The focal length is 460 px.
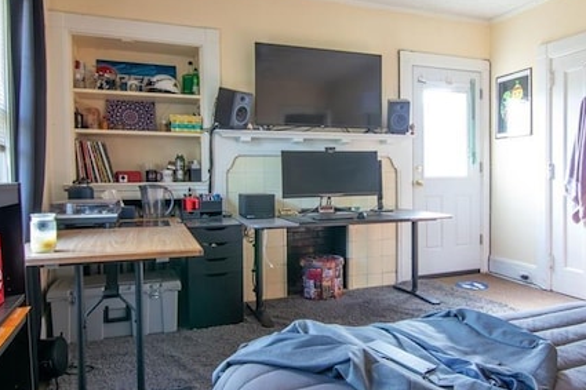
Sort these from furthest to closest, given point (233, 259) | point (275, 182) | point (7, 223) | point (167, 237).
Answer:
point (275, 182) > point (233, 259) > point (167, 237) > point (7, 223)

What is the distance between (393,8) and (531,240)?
2510 millimetres

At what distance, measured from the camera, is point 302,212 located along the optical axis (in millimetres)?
3841

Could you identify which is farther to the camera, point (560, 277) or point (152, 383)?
point (560, 277)

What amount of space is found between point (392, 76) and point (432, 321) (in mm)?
3174

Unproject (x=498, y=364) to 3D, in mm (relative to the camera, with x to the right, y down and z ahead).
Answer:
(523, 432, 1120)

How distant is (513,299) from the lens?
3.63 metres

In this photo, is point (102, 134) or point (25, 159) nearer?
point (25, 159)

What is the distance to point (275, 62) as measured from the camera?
3753 mm

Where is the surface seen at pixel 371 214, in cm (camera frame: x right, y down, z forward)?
(64, 16, 367)

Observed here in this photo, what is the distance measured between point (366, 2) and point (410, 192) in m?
1.79

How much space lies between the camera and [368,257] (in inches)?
165

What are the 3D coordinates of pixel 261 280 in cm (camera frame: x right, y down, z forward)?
(-22, 63, 342)

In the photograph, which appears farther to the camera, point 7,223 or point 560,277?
point 560,277

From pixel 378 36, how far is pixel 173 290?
2801mm

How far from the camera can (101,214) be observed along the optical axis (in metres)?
2.88

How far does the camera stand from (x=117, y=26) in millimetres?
3519

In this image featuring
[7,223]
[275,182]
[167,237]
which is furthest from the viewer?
[275,182]

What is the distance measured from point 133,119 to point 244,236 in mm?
1256

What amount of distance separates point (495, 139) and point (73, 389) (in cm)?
403

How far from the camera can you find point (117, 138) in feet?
12.3

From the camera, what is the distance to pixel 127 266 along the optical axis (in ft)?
11.8

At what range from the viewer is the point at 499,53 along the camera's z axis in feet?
14.3
